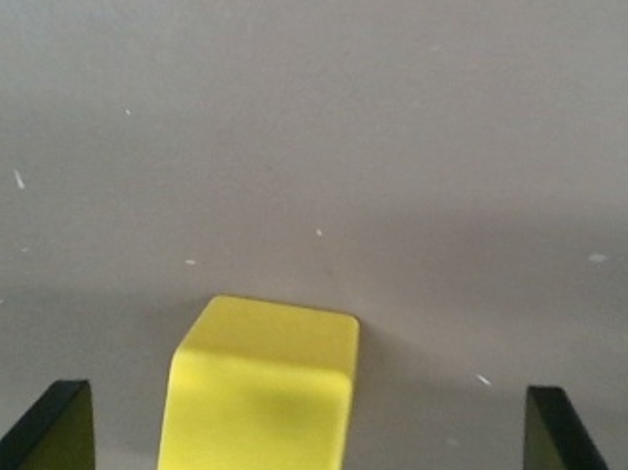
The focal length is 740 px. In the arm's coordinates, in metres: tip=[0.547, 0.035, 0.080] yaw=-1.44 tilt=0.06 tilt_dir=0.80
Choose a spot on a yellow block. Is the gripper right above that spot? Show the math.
Yellow block: at (265, 372)
Spot straight below the gripper: (339, 298)
Gap right in the image ≈ -0.017 m
Gap up in the image ≈ -0.009 m
Image right, in the arm's axes = (cos(yaw), sin(yaw)) = (cos(-1.44), sin(-1.44)) = (0.130, -0.991)
Image up, in the arm's axes = (-sin(yaw), cos(yaw)) = (0.991, 0.130)
Move = gap right × image right + gap up × image up = -0.017 × (0.130, -0.991) + (-0.009) × (0.991, 0.130) = (-0.011, 0.016) m
Target = tip + move = (0.547, 0.035) + (-0.011, 0.016) = (0.536, 0.051) m
Length of the move = √((-0.011)² + 0.016²) = 0.019 m
Lined up (within 0.02 m)? 0.019 < 0.02, so yes
